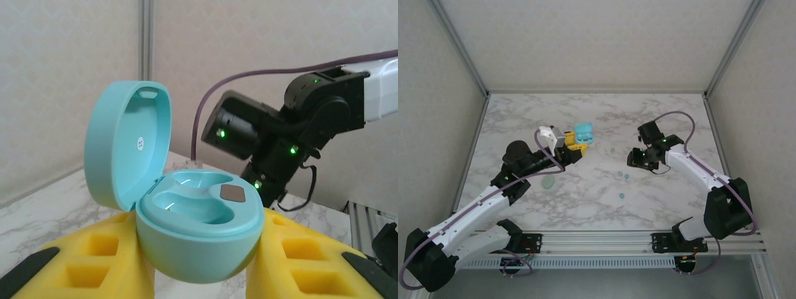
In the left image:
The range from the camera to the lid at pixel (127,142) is 9 centimetres.
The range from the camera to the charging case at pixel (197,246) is 6 centimetres.
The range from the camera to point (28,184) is 61 centimetres.
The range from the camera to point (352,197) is 69 centimetres.
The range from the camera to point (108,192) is 6 centimetres.
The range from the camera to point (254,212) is 7 centimetres.
